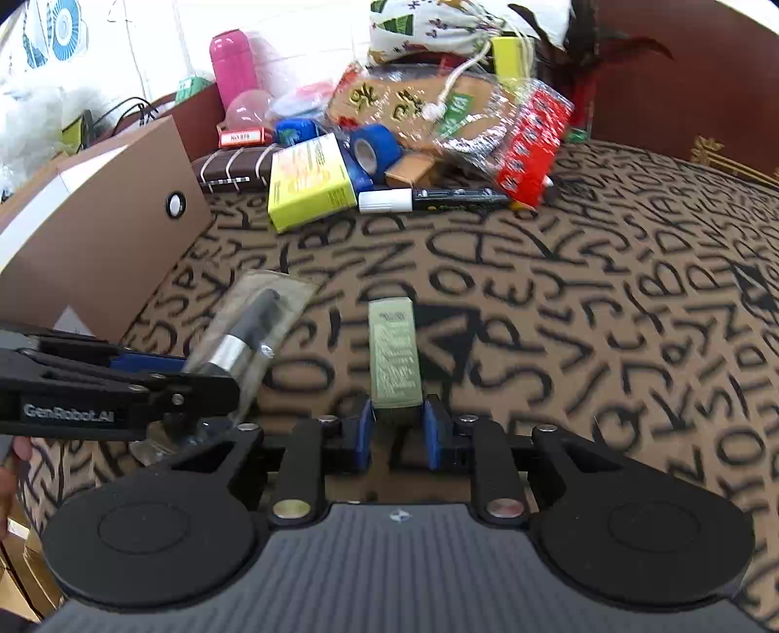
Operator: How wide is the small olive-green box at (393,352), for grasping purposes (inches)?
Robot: 0.8 in.
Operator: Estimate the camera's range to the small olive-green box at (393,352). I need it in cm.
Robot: 14.7 cm.
